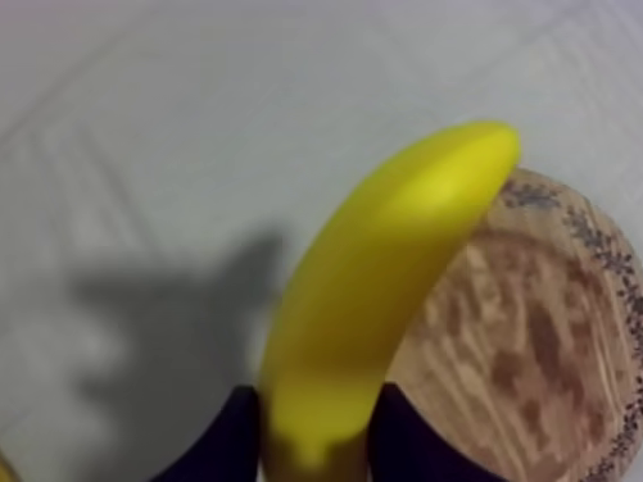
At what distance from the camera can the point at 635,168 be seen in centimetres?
37.0

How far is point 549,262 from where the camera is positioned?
37.1 centimetres

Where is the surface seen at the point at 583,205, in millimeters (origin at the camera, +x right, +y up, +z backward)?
(218, 30, -372)

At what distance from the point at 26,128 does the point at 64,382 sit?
0.239 m

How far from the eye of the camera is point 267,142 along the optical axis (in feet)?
1.279

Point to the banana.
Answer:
(385, 282)

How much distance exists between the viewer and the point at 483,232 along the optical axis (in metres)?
0.376

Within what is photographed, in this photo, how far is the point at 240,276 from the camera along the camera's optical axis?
384 millimetres

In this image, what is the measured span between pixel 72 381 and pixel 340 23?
0.389m

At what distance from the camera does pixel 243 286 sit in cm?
38.3

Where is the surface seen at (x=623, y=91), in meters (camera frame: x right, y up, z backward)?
(0.275, 0.135, -0.375)

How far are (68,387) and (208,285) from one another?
0.165 m

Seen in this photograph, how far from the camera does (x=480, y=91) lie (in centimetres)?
38.4

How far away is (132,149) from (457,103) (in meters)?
0.273

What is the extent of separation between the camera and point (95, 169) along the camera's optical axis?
15.56 inches
